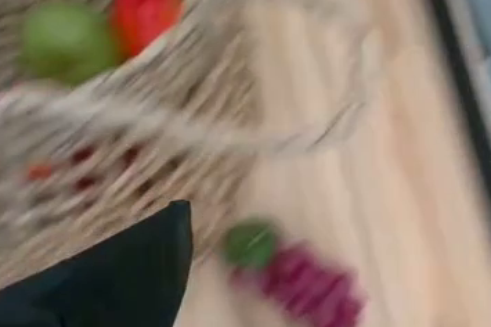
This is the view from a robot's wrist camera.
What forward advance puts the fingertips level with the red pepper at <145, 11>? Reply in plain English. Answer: About 26.1cm.
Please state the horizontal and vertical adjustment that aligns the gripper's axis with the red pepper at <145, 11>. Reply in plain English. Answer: You'd move 13.9cm left and 2.8cm up.
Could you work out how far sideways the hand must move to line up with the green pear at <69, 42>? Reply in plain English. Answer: Probably 18.8cm left.
